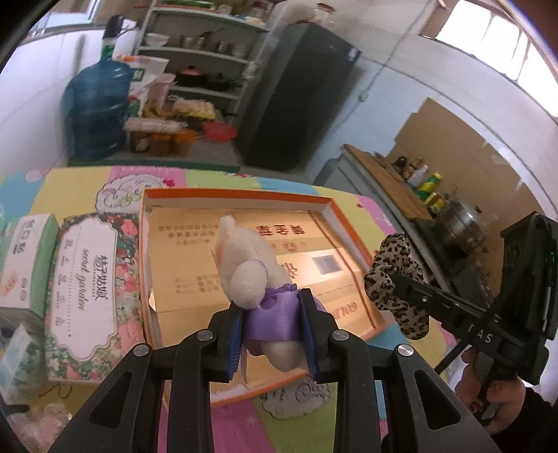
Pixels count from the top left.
the orange-rimmed box @ (237, 192)–the cream plush toy @ (244, 265) distance (centimeters) = 19.3
camera depth of point (180, 98) (centimeters) = 107.1
further back: the orange-rimmed box @ (237, 192) or the cream plush toy @ (244, 265) = orange-rimmed box
measured depth of point (248, 362) (centimeters) = 17.3
straight-line distance point (281, 79) to point (177, 278) (centimeters) = 177.3
point (415, 99) observed depth (centimeters) = 111.6
point (286, 395) distance from lens (centimeters) = 16.3
far object point (176, 280) vs point (281, 79) = point (281, 79)
